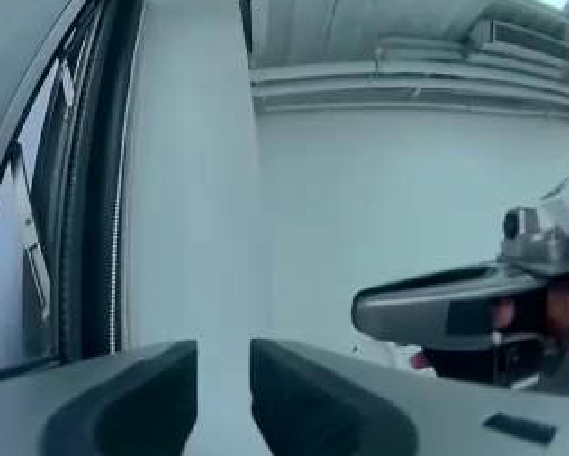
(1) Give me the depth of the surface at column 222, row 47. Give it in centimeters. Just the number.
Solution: 44.5
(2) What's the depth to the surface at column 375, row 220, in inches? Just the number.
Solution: 81.4
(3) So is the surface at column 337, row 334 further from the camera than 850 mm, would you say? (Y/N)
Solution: Y
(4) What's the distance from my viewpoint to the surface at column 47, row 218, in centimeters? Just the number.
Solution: 31.2
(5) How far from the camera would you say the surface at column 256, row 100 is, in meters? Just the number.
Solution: 1.923
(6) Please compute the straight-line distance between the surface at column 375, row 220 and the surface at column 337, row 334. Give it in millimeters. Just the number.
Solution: 869
